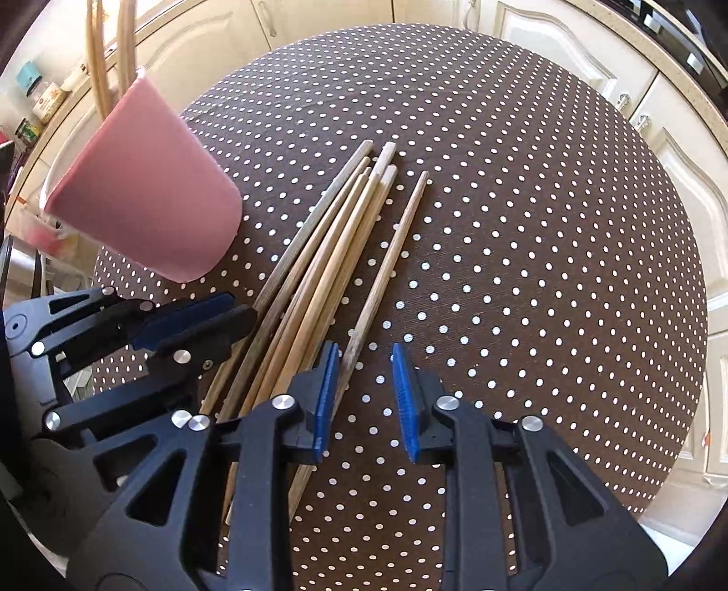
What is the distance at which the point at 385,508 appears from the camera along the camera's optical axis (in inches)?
5.07

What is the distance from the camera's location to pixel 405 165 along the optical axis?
0.618 feet

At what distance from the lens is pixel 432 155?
0.617ft

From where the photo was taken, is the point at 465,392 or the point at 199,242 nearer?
the point at 465,392

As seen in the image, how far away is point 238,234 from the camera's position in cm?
19.0

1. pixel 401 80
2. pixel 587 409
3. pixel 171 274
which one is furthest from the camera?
pixel 401 80

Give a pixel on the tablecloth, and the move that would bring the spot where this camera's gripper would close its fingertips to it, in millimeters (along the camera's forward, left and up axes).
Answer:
[523,227], offset (37, -107, 73)

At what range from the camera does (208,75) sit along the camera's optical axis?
0.558m

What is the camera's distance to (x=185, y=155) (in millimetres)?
131

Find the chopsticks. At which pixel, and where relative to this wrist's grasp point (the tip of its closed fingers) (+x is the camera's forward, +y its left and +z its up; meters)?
(336, 246), offset (0.040, 0.018, 0.058)

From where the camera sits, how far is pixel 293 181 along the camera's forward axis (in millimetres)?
194

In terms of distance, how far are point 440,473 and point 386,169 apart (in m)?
0.201

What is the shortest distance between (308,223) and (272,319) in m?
0.066

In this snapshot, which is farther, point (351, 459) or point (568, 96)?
point (568, 96)

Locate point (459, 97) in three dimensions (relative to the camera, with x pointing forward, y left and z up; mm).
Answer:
(201, -86, 164)

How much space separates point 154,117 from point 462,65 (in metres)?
0.278

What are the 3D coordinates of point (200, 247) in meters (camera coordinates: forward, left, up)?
(0.169, 0.113, 0.024)

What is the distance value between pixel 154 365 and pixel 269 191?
15.1 cm

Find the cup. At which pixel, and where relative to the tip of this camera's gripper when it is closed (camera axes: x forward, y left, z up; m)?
(151, 212), offset (-0.006, 0.123, 0.076)

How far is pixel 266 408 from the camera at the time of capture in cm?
7.5
